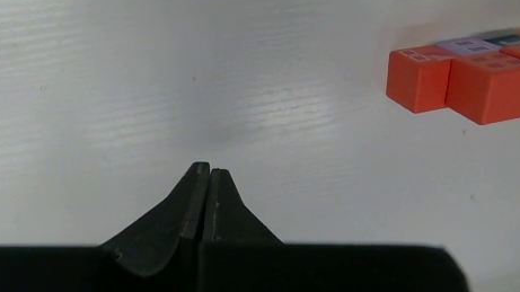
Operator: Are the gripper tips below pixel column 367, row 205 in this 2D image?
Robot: no
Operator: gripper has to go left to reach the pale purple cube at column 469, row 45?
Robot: no
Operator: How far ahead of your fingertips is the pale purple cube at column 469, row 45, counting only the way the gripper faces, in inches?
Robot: 4.9 in
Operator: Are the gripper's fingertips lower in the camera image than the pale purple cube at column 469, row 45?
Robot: yes
